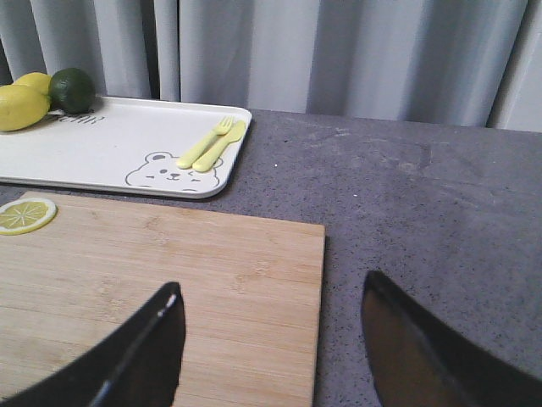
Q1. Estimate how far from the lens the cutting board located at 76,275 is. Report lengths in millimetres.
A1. 355 mm

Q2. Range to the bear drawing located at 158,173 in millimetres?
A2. 525 mm

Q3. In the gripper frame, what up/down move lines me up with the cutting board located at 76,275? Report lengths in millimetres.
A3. down 119 mm

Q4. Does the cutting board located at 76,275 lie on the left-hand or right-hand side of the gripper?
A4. left

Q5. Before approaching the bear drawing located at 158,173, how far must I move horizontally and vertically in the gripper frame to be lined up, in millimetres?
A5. left 144 mm, down 89 mm

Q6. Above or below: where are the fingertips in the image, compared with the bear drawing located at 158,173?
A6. below

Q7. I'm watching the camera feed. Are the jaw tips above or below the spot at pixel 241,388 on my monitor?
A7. above

